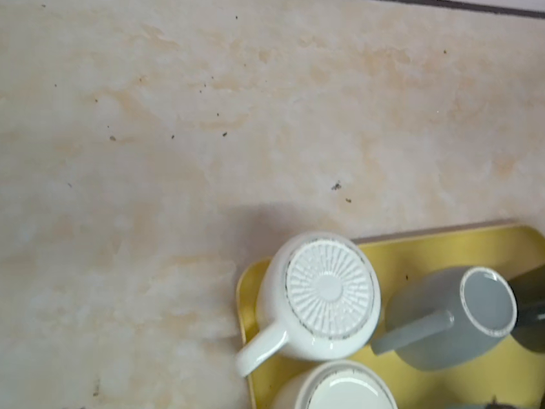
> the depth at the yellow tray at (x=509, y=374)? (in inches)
Maybe 17.3 in.
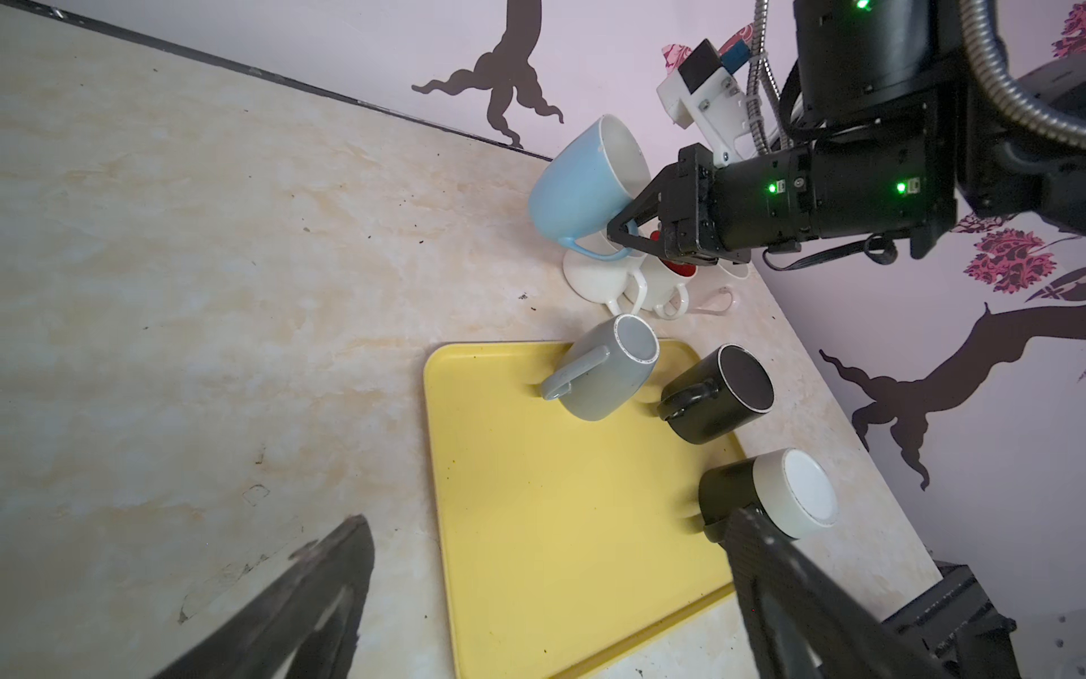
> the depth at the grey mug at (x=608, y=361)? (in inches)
Maybe 13.9 in.
